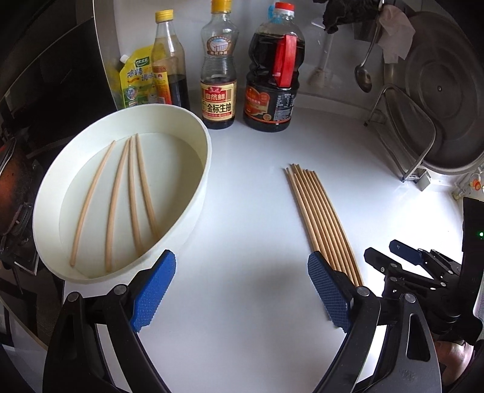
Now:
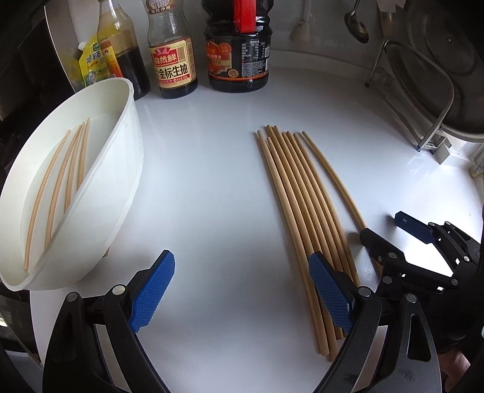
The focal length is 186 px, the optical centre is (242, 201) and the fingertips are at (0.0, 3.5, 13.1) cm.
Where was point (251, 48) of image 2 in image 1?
[284, 99]
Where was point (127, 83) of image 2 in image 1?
[192, 115]
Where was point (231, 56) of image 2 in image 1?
[268, 104]
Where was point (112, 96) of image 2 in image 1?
[165, 119]
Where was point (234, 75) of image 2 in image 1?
[267, 119]
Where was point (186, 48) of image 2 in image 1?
[233, 90]
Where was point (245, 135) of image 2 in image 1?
[275, 170]
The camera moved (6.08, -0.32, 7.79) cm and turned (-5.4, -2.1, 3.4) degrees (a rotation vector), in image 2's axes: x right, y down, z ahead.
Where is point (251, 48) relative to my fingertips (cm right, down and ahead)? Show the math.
In image 1: (284, 99)
Lens distortion: too large to triangulate
Estimated depth ≈ 18.8 cm
Right of the camera ≈ 1.2 cm
Down from the camera ≈ -20.9 cm
From the fingertips = (right, down, depth) − fingertips = (1.2, -20.9, 18.8) − (0.0, 3.5, 13.1) = (1.2, -24.4, 5.7) cm
Is that point where the fingertips would close? no
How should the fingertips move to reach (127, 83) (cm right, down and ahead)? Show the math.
In image 1: (192, 115)
Lens distortion: too large to triangulate
Estimated depth ≈ 14.2 cm
Right of the camera ≈ -12.4 cm
Down from the camera ≈ -12.9 cm
From the fingertips = (right, down, depth) − fingertips = (-12.4, -12.9, 14.2) − (0.0, 3.5, 13.1) = (-12.4, -16.4, 1.1) cm
Is that point where the fingertips would close? no
